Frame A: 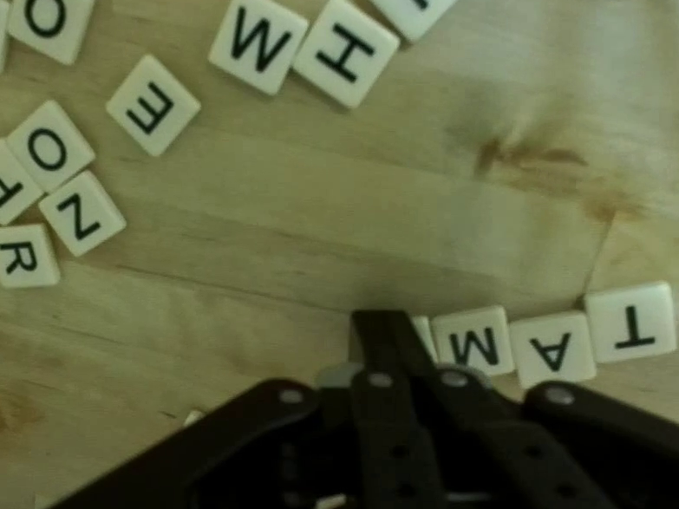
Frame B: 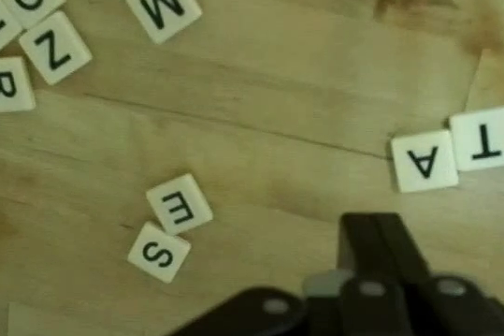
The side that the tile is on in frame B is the right.
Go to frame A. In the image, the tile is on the left.
